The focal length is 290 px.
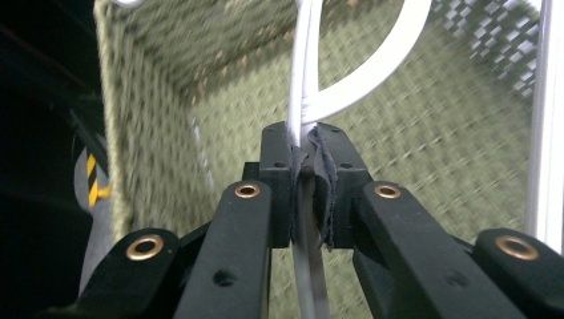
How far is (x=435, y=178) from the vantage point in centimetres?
21.0

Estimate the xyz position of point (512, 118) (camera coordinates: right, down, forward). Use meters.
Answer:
(0.168, -0.030, 0.209)

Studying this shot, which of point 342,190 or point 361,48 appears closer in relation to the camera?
point 342,190

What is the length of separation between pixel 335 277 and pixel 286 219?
14.1 cm

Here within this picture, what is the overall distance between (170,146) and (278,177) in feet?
0.608

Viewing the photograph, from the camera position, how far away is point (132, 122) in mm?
209

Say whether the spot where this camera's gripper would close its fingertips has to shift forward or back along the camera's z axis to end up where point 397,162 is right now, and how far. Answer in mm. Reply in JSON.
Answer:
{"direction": "forward", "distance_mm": 112}

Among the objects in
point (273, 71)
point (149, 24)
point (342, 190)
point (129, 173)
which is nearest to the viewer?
point (342, 190)

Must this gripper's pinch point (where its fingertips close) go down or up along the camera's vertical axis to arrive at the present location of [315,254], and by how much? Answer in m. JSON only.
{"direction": "down", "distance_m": 0.029}

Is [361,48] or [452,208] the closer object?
[452,208]

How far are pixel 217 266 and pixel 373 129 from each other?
21.0cm

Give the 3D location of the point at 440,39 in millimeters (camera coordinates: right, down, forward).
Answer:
(139, -106, 251)

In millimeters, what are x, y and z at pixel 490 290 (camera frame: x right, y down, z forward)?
(35, 22, 49)

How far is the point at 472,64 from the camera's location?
0.763ft

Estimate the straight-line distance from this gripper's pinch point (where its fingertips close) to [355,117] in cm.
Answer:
15.3

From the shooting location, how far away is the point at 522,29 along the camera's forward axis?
18.1 centimetres

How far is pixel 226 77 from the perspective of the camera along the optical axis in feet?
1.024

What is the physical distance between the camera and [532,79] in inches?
7.57

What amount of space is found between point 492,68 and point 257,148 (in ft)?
0.651

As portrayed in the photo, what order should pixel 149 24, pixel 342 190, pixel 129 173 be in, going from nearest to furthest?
pixel 342 190 → pixel 129 173 → pixel 149 24

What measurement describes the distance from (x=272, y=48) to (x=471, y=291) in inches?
11.84

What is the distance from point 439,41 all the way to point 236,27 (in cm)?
18.9

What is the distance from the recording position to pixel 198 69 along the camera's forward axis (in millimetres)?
310

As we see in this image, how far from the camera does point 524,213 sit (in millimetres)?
185

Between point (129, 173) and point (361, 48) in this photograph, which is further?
point (361, 48)

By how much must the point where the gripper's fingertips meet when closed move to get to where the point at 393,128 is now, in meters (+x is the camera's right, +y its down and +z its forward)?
(0.081, -0.028, 0.124)

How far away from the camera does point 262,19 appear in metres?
0.287
